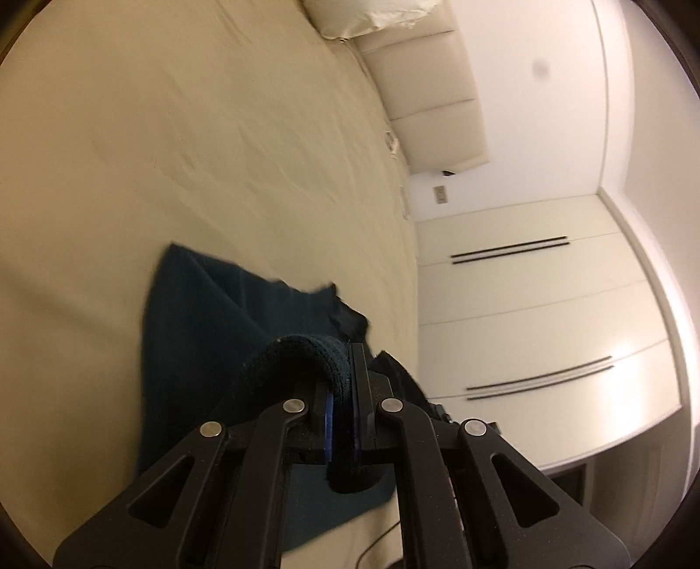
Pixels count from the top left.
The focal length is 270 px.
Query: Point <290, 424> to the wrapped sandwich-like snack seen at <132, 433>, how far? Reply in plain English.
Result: I don't see a wrapped sandwich-like snack.
Query: Which is at a greater distance from the camera, point <329, 64> or point <412, 75>? Reply in plain English.
Result: It's point <412, 75>.
Query: Report the depth value at the dark teal garment seen at <205, 315>. Reply in plain English.
Result: Approximately 17.1 centimeters.
Query: The cream bedsheet seen at <218, 153> — depth? Reply in plain English.
Result: 21.0 centimeters or so.
Query: Point <169, 258> or point <506, 122>: which one is farther away from the camera? Reply in plain English.
Result: Point <506, 122>, I'd say.
